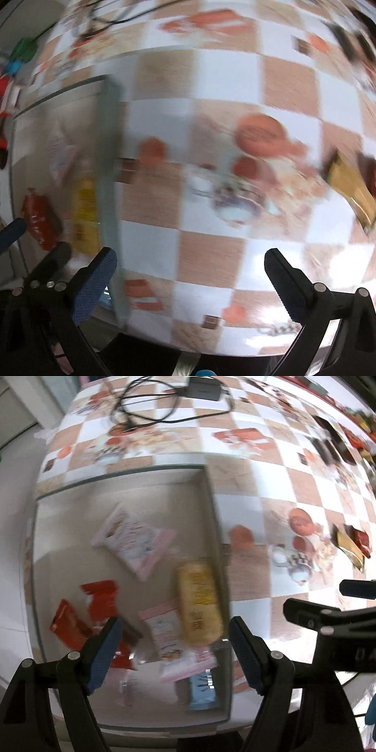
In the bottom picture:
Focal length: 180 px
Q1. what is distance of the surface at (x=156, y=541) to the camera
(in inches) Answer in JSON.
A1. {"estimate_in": 6.7}

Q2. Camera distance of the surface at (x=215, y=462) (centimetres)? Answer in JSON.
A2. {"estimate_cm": 21.1}

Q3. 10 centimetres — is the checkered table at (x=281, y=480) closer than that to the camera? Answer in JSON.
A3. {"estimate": false}

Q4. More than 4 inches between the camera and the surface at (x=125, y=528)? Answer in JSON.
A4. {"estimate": true}

